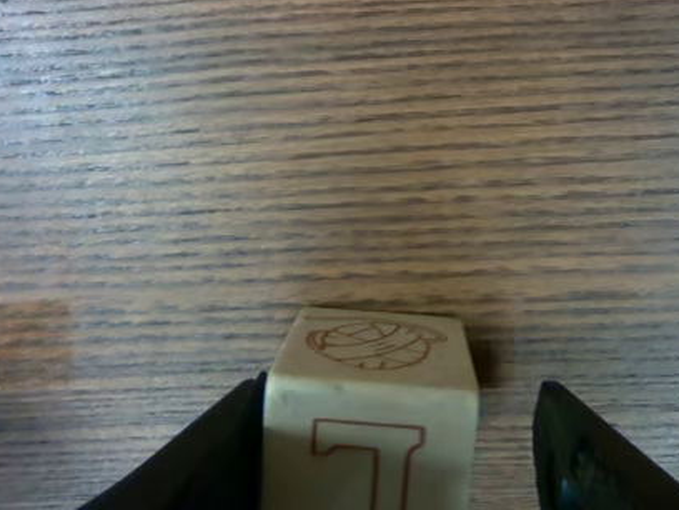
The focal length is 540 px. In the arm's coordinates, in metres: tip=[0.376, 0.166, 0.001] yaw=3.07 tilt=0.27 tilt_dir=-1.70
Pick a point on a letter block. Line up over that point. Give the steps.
Letter block: at (371, 384)
Going straight down, the gripper lands at: (401, 407)
Gap right in the image ≈ -0.005 m
Gap up in the image ≈ 0.013 m
Image right, in the arm's axes = (cos(yaw), sin(yaw)) = (cos(3.07), sin(3.07)) = (-0.997, 0.072)
Image up, in the arm's axes = (-sin(yaw), cos(yaw)) = (-0.072, -0.997)
Move = gap right · image right + gap up · image up = -0.005 · (-0.997, 0.072) + 0.013 · (-0.072, -0.997) = (0.004, -0.013) m
Goal = tip + move = (0.376, 0.166) + (0.004, -0.013) = (0.380, 0.153) m
Length of the move = √(0.004² + (-0.013)²) = 0.014 m
Lined up before the move (within 0.02 m)? 0.014 < 0.02, so yes
